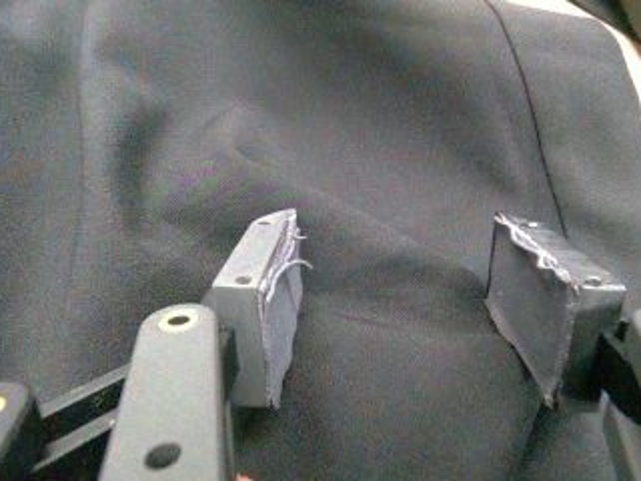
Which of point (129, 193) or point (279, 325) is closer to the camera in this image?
point (279, 325)

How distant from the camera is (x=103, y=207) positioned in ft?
0.44

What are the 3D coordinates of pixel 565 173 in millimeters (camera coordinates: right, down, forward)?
(99, -27, 167)

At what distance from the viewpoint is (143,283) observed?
12.5 centimetres

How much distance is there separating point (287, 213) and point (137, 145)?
71 millimetres

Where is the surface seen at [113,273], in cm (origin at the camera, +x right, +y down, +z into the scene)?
(-5.7, 0.9, 12.4)

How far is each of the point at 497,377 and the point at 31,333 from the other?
0.13 m

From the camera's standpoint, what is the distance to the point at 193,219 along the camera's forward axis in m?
0.14

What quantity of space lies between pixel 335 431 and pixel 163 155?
10.8cm

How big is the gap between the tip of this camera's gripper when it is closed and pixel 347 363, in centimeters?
3.5

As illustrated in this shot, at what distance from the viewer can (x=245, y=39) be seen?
7.17 inches

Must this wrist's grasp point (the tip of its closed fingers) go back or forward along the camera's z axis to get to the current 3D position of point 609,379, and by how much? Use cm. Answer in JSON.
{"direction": "back", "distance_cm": 4.0}

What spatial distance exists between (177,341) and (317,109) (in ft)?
0.43

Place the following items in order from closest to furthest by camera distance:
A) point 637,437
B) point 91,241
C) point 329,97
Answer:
point 637,437 < point 91,241 < point 329,97

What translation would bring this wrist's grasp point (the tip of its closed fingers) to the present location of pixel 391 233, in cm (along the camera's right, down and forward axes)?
(0.6, -0.4, 3.5)

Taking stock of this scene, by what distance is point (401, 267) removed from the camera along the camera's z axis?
0.460ft

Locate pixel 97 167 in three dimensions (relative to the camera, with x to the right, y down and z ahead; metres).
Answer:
(-0.070, -0.023, 0.142)

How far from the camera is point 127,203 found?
0.458ft

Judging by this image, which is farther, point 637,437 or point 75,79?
point 75,79

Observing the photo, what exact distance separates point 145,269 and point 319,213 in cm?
5.5

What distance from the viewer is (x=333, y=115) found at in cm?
17.8

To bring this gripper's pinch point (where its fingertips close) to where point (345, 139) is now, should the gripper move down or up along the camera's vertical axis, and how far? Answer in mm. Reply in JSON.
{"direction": "up", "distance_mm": 43}

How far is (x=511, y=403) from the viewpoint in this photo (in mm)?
112

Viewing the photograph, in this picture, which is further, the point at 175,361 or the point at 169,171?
the point at 169,171

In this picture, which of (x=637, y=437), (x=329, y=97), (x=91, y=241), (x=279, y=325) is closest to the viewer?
(x=637, y=437)

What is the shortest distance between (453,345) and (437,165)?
7.8 centimetres

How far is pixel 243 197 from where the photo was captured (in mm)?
144
